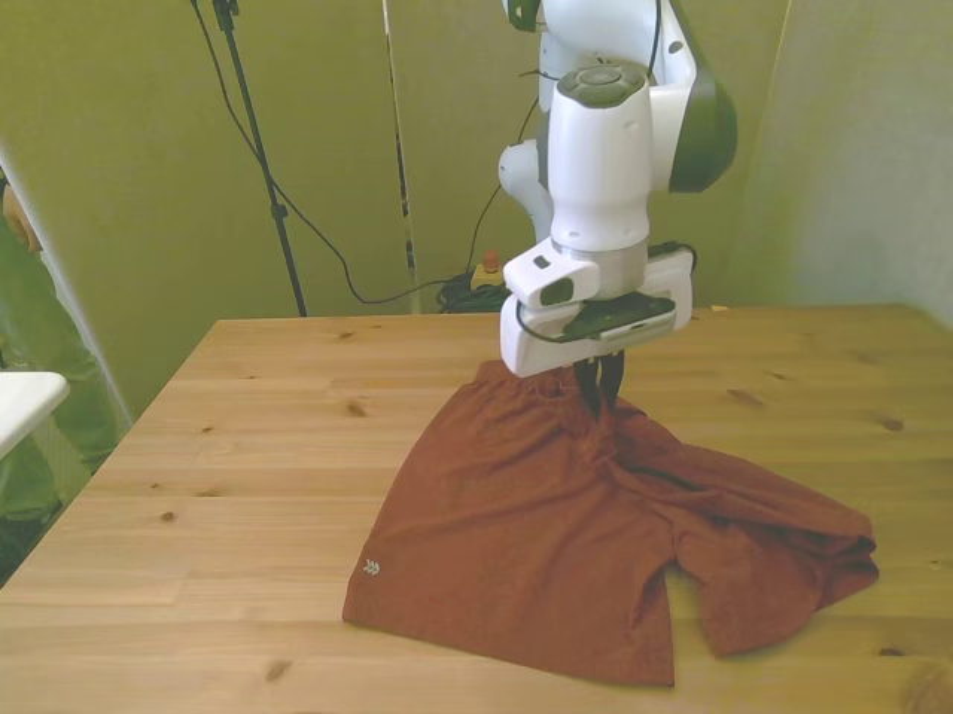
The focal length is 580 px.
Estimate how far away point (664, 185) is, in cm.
54.0
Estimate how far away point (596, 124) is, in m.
0.433
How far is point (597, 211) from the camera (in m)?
0.469
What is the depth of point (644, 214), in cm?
49.3
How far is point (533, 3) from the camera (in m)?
0.777
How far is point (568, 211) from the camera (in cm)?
48.2
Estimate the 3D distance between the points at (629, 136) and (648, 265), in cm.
15.1
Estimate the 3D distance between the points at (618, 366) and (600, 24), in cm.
36.9
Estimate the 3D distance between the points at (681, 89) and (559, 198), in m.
0.158
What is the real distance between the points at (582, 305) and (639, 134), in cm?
15.6
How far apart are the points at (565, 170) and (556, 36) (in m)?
0.301
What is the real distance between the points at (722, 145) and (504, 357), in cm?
27.1
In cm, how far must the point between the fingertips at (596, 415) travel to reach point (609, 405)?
2.5
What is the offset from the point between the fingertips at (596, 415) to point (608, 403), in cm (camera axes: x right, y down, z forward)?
0.9, -1.5, -2.0
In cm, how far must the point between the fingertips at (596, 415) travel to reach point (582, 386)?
5.5
